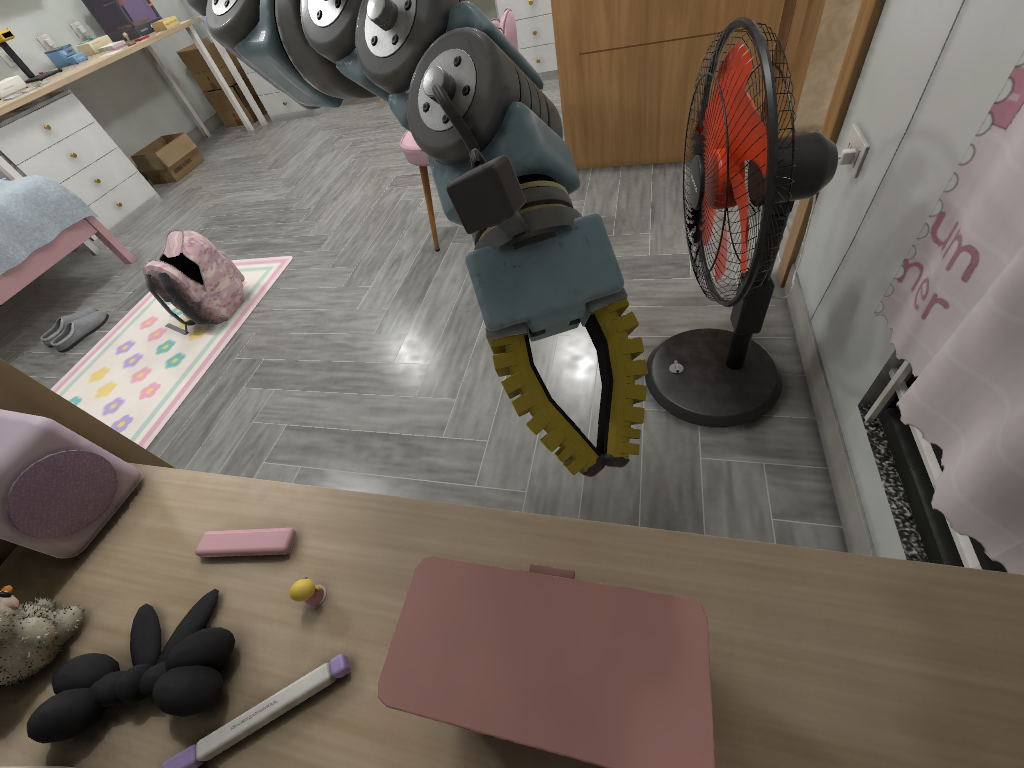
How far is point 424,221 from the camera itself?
2.281m

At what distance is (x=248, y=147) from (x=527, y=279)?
444.9cm

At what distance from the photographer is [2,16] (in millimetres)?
2784

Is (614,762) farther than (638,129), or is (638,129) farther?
(638,129)

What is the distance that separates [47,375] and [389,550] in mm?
2650

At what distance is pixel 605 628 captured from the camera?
0.686 feet

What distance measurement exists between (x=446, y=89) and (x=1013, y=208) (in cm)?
72.9

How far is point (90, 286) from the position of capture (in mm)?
2573

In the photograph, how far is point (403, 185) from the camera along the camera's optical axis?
2601mm

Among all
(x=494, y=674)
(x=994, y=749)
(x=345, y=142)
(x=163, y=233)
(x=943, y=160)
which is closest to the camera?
(x=494, y=674)

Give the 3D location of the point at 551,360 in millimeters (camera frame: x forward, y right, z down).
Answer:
(1504, 134, -80)

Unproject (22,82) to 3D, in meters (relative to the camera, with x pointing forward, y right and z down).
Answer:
(2.650, -2.927, -1.803)

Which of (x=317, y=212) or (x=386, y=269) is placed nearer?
(x=386, y=269)

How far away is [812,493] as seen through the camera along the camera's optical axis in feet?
3.503

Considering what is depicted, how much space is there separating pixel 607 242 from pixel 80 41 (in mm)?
4898

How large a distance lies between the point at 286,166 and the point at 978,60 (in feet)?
11.787

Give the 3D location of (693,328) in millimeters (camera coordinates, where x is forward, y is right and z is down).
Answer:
(1470, 602, -184)

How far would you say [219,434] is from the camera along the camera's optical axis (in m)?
1.594

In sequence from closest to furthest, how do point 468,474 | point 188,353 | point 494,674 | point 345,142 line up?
point 494,674 → point 468,474 → point 188,353 → point 345,142

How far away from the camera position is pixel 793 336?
1.370 meters

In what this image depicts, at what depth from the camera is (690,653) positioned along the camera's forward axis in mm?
197

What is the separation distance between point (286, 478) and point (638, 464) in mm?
1083

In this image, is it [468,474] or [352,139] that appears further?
[352,139]
